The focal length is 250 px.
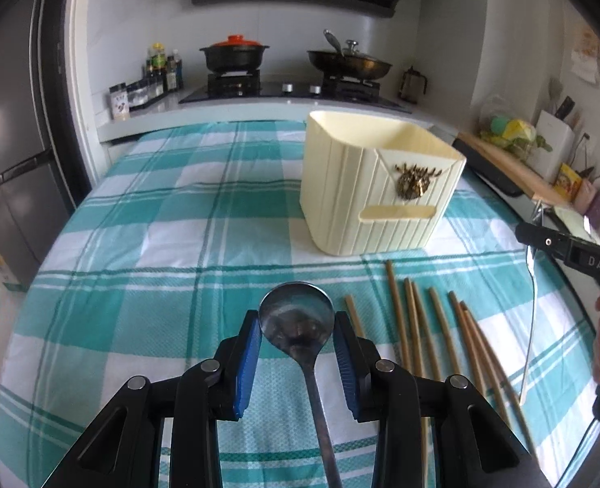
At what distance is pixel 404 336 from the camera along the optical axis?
0.645 feet

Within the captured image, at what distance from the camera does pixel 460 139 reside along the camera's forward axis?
0.547 m

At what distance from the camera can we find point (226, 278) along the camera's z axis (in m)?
0.234

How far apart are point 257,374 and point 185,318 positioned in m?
0.081

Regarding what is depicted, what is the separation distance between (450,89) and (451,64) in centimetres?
11.7

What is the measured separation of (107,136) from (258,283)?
686 millimetres

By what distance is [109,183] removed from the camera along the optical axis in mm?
360

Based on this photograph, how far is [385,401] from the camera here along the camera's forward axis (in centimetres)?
6.0

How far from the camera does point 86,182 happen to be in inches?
20.78

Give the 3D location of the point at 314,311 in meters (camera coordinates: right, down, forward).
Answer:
(0.007, 0.031, 0.113)

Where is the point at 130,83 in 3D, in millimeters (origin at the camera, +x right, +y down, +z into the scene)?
(-617, -601, 626)

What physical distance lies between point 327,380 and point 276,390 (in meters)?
0.039

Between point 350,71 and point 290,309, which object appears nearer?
point 290,309

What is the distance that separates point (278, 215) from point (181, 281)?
0.469ft

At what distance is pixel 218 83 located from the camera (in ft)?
2.282

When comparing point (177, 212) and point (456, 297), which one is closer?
point (456, 297)

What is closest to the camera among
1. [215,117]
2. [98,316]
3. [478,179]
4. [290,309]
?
[290,309]

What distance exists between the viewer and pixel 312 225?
27.8 cm

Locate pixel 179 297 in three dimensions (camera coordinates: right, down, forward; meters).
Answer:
(-0.112, 0.049, 0.211)

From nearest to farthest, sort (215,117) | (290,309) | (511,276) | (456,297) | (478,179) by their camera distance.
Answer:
(290,309) < (456,297) < (511,276) < (478,179) < (215,117)

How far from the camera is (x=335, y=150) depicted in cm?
19.9

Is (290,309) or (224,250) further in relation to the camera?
(224,250)

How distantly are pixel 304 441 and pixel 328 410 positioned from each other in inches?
1.17
